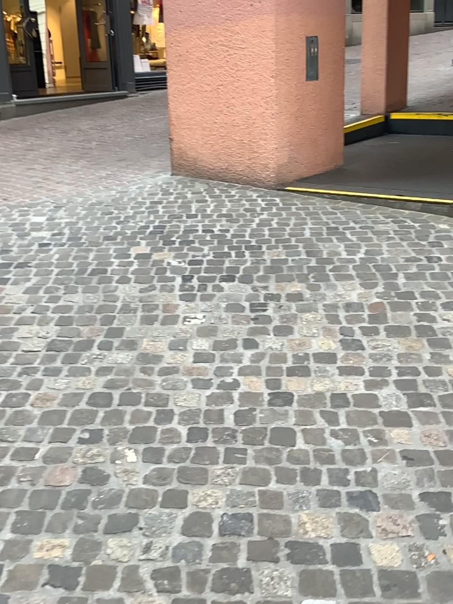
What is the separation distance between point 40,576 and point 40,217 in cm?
316

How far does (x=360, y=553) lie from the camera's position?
1.99 metres

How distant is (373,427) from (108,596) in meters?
1.05

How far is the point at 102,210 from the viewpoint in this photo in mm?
4837

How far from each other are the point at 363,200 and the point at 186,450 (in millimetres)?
2791

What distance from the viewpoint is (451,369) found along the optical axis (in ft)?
9.20

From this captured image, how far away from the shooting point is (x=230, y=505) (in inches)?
85.4

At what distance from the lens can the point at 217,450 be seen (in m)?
2.40

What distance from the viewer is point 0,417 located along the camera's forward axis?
262 cm

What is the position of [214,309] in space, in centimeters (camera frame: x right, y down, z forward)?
(-6, 3, 334)

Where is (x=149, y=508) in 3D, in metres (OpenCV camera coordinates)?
(-0.23, 0.60, 2.17)

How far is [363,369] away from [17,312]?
162cm

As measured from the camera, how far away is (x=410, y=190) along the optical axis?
15.8ft

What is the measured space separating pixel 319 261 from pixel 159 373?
132 centimetres

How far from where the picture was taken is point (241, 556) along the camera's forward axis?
199cm

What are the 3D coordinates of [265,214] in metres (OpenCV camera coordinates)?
(0.24, -0.56, 4.59)

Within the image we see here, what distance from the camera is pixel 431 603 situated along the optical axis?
184 centimetres
